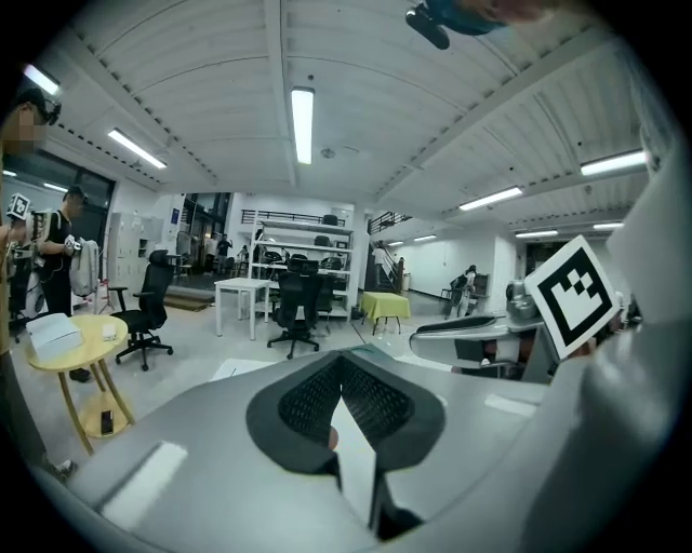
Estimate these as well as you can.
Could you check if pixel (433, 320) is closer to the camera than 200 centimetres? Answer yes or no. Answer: no
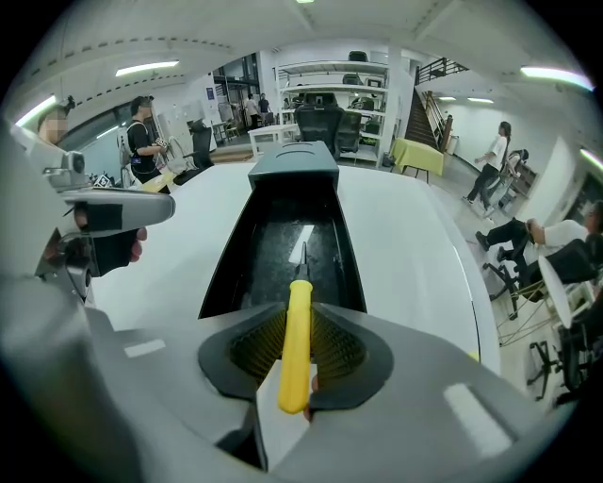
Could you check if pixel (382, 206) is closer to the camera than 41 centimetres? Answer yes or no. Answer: yes
